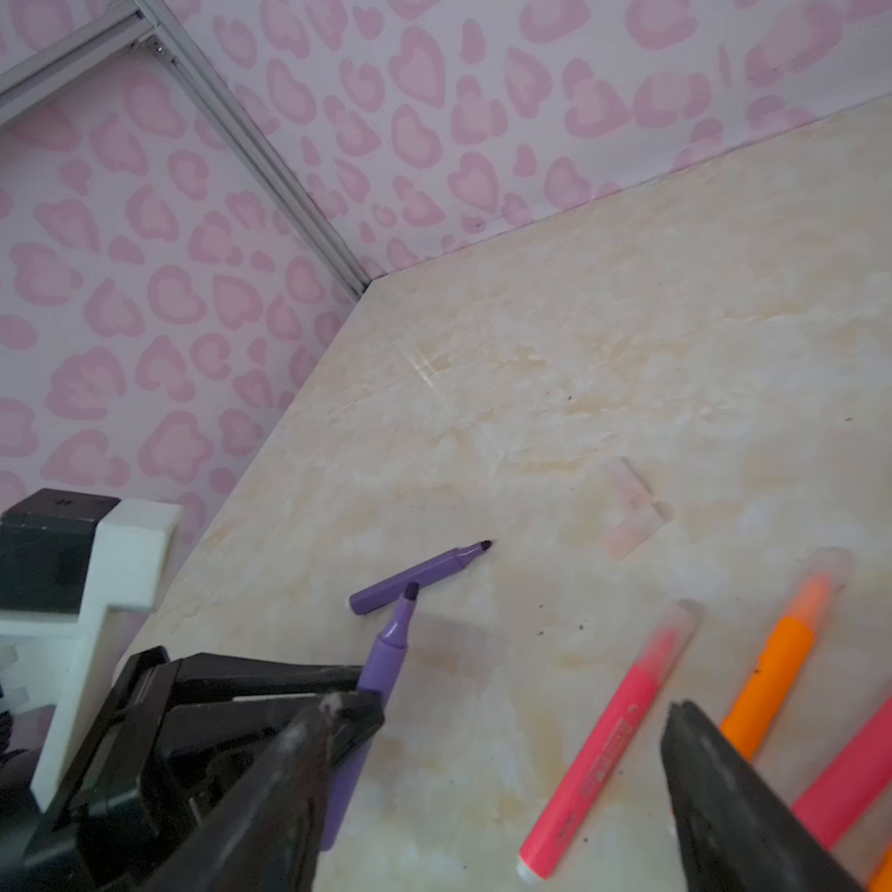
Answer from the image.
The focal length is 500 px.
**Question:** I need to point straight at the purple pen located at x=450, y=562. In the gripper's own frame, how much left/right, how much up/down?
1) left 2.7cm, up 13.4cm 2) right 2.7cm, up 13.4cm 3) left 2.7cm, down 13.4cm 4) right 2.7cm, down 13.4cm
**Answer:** 3

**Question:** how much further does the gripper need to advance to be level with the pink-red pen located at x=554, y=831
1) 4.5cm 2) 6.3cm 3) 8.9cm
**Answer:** 2

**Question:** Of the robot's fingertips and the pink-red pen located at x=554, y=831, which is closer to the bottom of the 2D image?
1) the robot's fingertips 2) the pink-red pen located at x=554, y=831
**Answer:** 2

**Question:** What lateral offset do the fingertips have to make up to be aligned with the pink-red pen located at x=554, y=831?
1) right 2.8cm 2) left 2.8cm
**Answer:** 1

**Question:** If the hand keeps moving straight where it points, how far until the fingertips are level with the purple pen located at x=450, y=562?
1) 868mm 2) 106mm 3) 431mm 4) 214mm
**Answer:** 4

